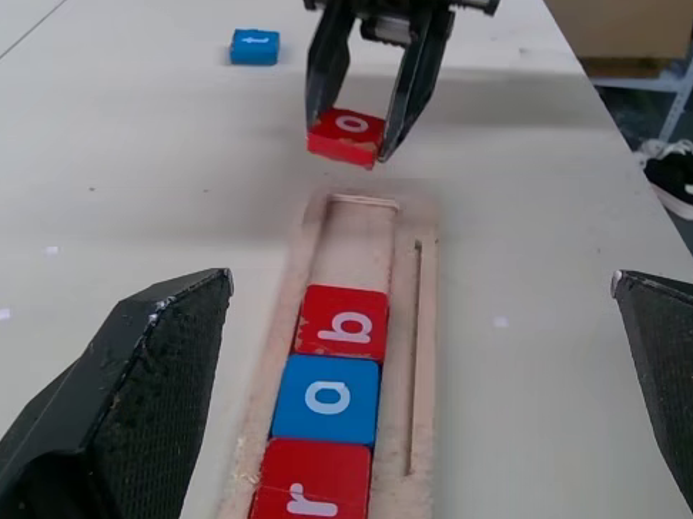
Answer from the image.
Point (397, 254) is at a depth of 23.1cm.
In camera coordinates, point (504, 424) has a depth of 18.0cm.
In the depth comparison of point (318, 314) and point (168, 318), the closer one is point (168, 318).
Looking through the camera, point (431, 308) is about 20.9cm away.
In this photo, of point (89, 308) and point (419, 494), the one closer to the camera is point (419, 494).
